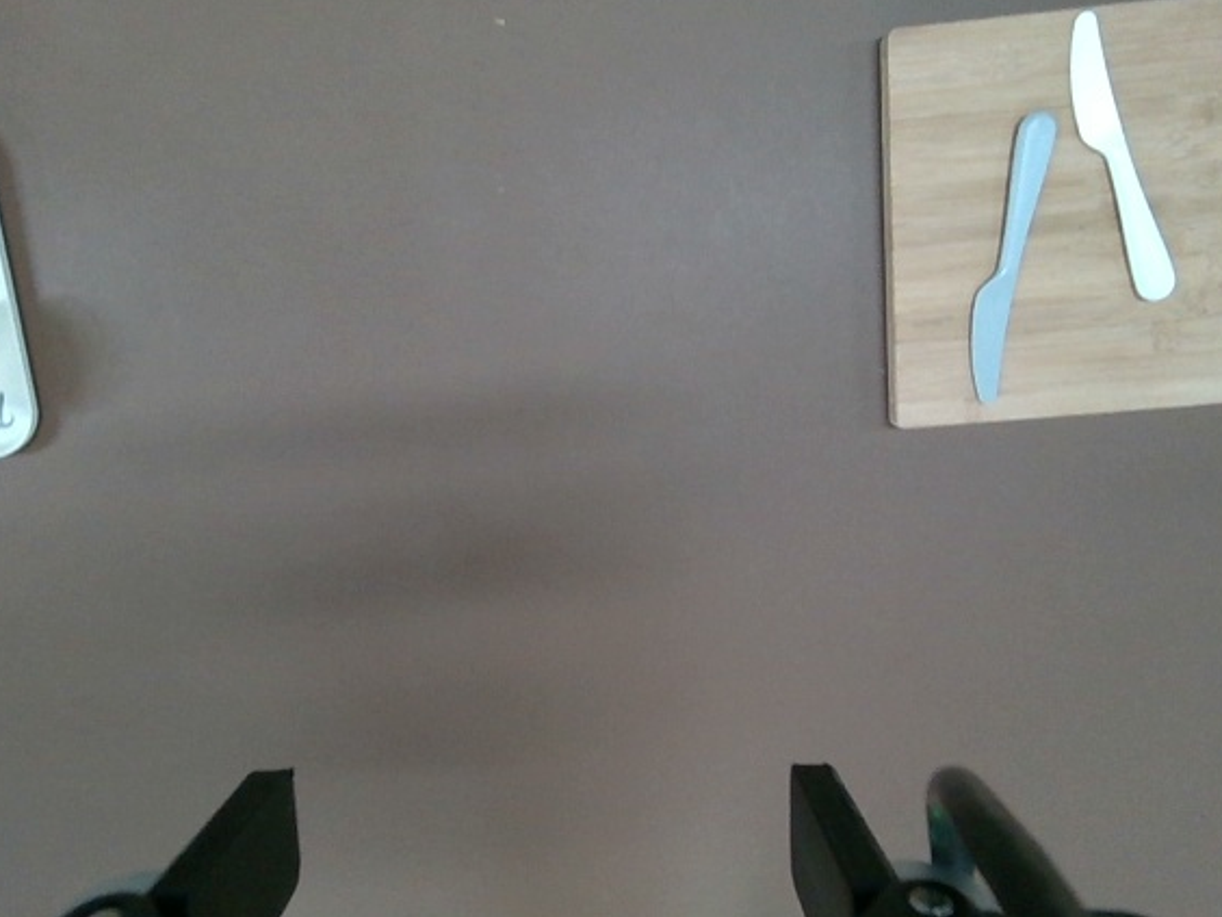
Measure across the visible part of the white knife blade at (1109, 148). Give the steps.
True size: about 16.9 cm
Edge pixels: (1072, 28), (1156, 299)
Size in pixels = sqrt((1156 - 1072)^2 + (299 - 28)^2) = 284 px
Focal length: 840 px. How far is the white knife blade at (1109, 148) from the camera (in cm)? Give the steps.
Depth = focal length * true size / size in pixels = 840 * 16.9 / 284 = 50.0 cm
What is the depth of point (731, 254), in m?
0.530
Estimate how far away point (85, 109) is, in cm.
52.8
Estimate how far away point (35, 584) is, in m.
0.594
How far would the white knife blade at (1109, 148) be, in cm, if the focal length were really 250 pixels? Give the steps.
Depth = focal length * true size / size in pixels = 250 * 16.9 / 284 = 14.9 cm
